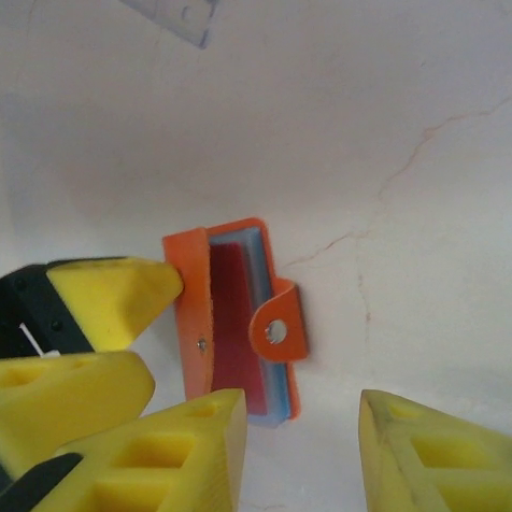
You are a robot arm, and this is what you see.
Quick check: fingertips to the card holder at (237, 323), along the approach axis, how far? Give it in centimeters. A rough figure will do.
10 cm or so.

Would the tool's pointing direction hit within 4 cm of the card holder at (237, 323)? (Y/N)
N

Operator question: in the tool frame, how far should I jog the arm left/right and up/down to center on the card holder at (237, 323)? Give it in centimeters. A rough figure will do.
Shift 3 cm to the left and 5 cm down.

